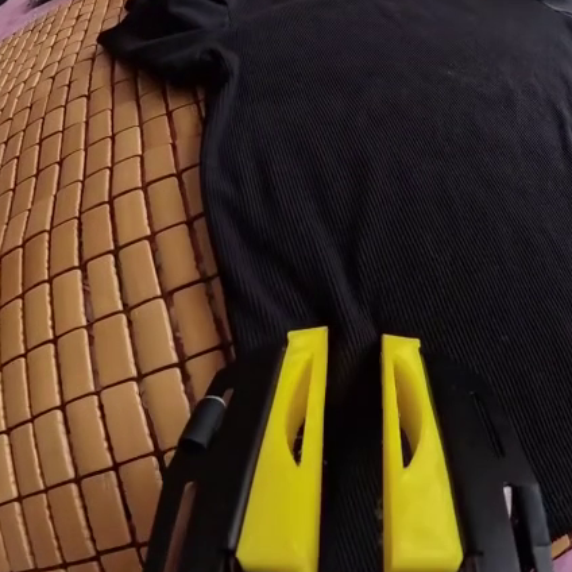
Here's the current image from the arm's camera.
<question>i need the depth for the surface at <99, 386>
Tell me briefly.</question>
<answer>Looking through the camera, the surface at <99, 386> is about 20.1 centimetres away.</answer>
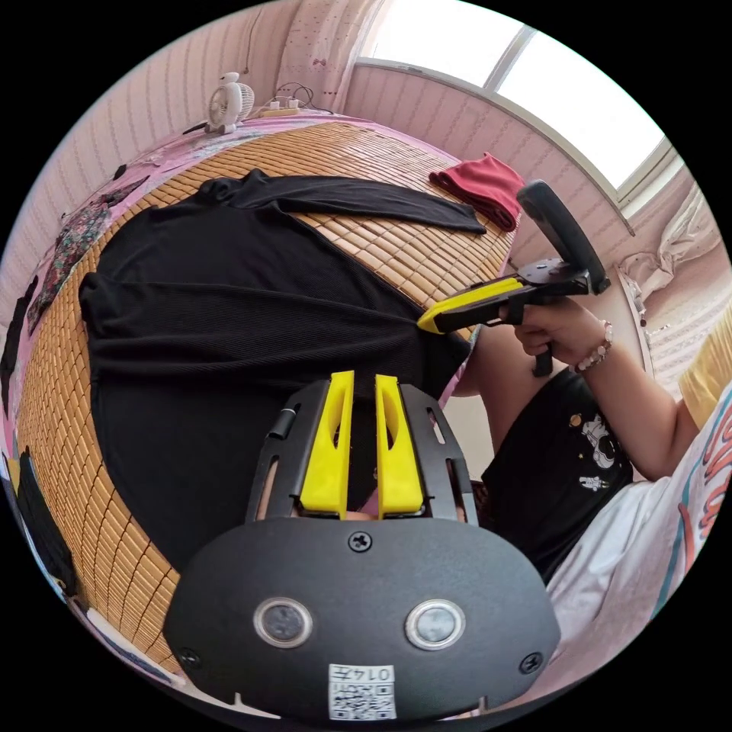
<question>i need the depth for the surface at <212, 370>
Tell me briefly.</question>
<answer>Looking through the camera, the surface at <212, 370> is about 20.7 centimetres away.</answer>
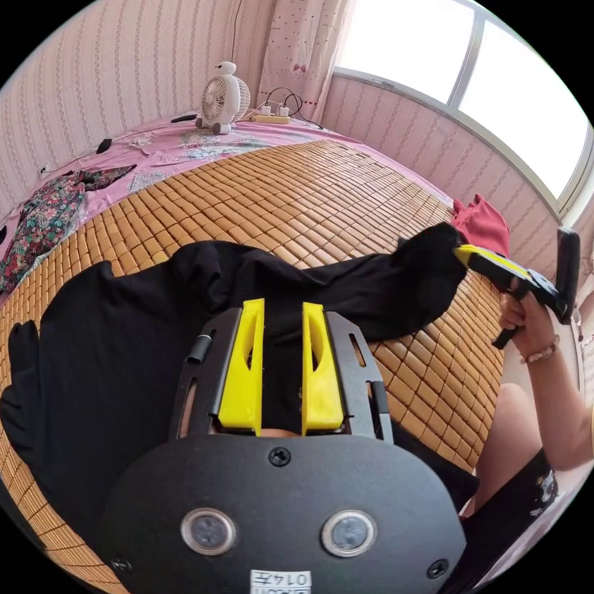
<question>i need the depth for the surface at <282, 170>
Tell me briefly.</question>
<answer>Looking through the camera, the surface at <282, 170> is about 47.4 centimetres away.</answer>
